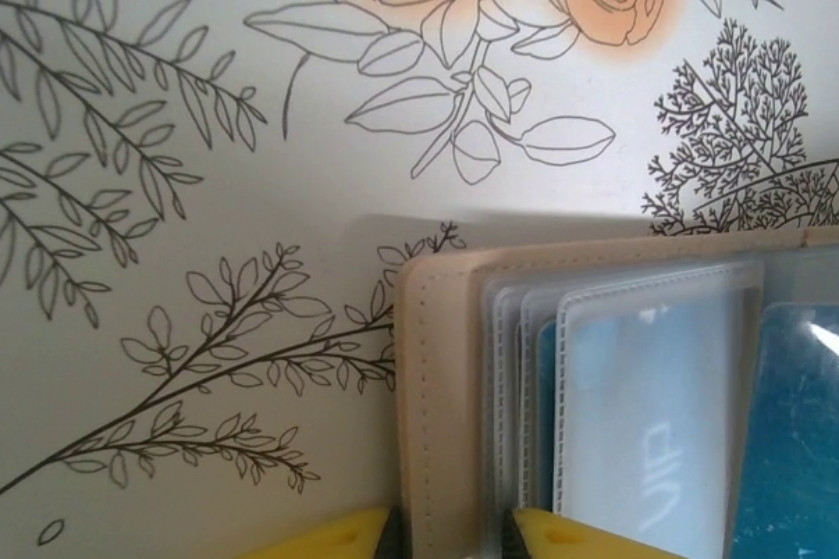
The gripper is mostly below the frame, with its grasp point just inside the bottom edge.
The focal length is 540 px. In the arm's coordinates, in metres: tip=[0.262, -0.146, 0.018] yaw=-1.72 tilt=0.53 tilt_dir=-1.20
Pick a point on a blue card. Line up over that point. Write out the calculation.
Blue card: at (809, 508)
Where the gripper would land: (452, 532)
Error right in the picture ≈ 0.079 m
Error up in the picture ≈ -0.009 m (measured parallel to the ground, though from here the point appears above the landing spot)
Picture right, in the arm's axes = (cos(yaw), sin(yaw)) = (cos(-1.72), sin(-1.72)) = (-0.149, -0.989)
Picture up, in the arm's axes = (-sin(yaw), cos(yaw)) = (0.989, -0.149)
Move = error right * picture right + error up * picture up = 0.079 * (-0.149, -0.989) + (-0.009) * (0.989, -0.149) = (-0.021, -0.077) m
Target = tip + move = (0.262, -0.146) + (-0.021, -0.077) = (0.241, -0.223) m
Length of the move = sqrt((-0.021)^2 + (-0.077)^2) = 0.080 m
Lined up before moving (within 0.02 m)? 0.080 >= 0.02, so no
